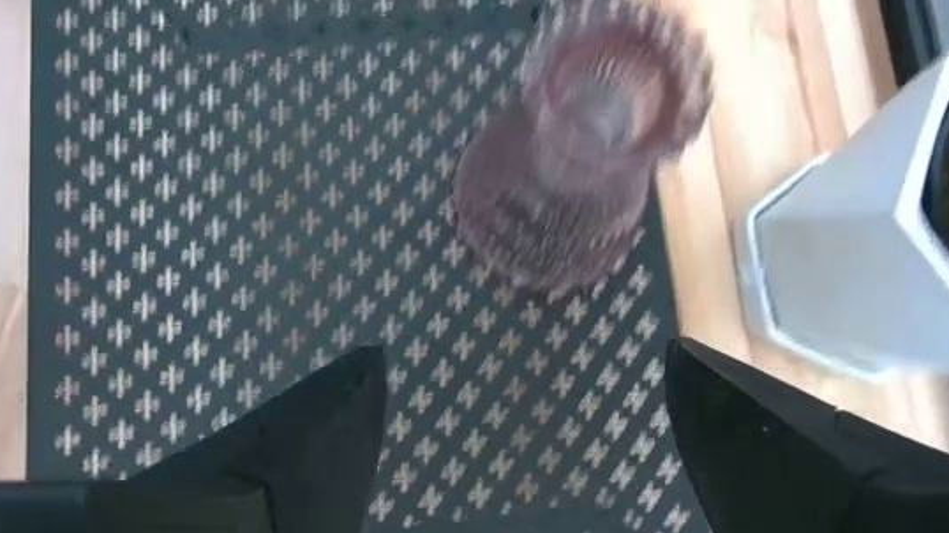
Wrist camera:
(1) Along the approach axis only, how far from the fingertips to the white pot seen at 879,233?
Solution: ~0.118 m
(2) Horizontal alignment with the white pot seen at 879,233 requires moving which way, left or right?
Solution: right
